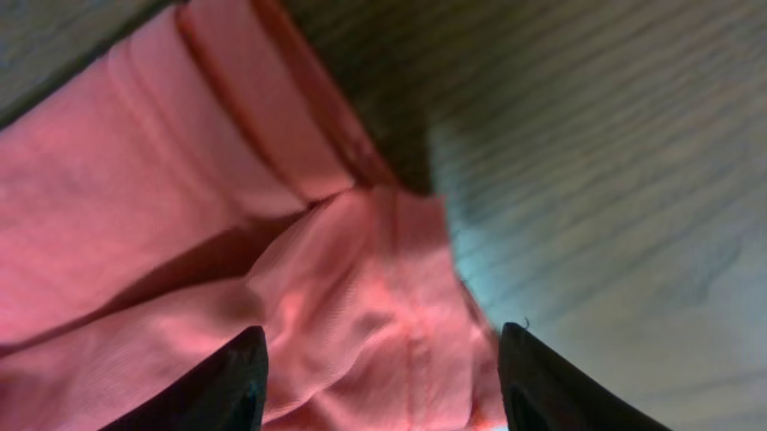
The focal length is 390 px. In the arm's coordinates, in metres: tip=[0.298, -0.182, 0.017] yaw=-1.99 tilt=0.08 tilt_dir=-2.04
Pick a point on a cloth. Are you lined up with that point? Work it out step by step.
Cloth: at (209, 217)
Where the gripper would land: (377, 340)
Error right in the picture ≈ -0.039 m
Error up in the picture ≈ 0.032 m
Picture right, in the arm's axes = (cos(yaw), sin(yaw)) = (cos(-1.99), sin(-1.99)) = (-0.407, -0.913)
Picture up, in the arm's axes = (-sin(yaw), cos(yaw)) = (0.913, -0.407)
Move = error right × picture right + error up × picture up = -0.039 × (-0.407, -0.913) + 0.032 × (0.913, -0.407) = (0.045, 0.023) m
Target = tip + move = (0.298, -0.182) + (0.045, 0.023) = (0.343, -0.159) m
Length of the move = √(0.045² + 0.023²) = 0.051 m
Lined up (within 0.02 m)? 0.051 ≥ 0.02, so no
